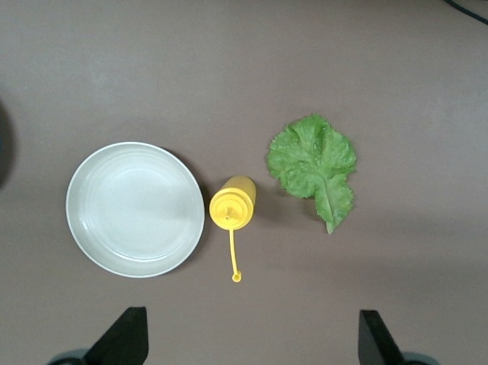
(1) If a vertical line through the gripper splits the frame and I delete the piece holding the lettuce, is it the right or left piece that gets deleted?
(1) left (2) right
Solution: 2
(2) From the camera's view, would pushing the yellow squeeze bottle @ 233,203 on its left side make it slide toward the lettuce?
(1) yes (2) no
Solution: 1
